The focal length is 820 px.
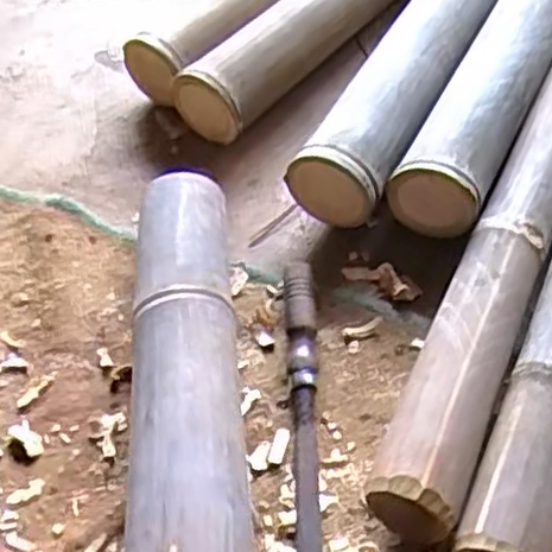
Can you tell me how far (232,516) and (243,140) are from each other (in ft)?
1.345

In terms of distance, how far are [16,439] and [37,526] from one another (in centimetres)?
6.8

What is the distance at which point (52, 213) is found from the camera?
0.706m

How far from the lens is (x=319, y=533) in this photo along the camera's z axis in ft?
1.769

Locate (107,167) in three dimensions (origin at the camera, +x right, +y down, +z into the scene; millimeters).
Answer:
(-157, -101, 761)

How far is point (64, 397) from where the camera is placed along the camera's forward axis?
0.603 metres

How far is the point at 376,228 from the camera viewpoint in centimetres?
70.3

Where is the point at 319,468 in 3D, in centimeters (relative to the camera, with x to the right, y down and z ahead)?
(3.0, 13.0, 56.5)

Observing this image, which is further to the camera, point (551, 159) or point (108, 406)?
point (551, 159)

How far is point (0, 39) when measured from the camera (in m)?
0.924

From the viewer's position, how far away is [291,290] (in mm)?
634

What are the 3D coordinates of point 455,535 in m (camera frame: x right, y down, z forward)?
(0.107, 0.154, 0.492)

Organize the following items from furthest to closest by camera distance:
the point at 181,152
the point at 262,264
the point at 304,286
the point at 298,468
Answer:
the point at 181,152 > the point at 262,264 > the point at 304,286 > the point at 298,468

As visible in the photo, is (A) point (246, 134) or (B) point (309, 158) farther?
(A) point (246, 134)

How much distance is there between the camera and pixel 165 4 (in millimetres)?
948

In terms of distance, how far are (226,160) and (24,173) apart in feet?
0.607

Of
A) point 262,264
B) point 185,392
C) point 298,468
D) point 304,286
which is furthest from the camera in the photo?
point 262,264

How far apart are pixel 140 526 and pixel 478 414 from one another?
22.0 cm

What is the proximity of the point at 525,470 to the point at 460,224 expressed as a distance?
232 millimetres

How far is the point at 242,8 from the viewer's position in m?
0.824

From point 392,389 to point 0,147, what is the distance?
440mm

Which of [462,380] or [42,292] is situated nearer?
[462,380]

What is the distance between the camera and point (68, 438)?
1.913 feet
